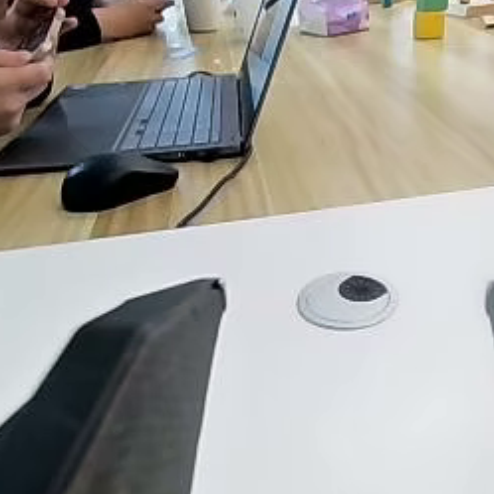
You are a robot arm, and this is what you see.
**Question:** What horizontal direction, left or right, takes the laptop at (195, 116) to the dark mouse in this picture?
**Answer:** left

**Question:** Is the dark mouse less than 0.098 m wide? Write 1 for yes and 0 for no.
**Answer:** 1

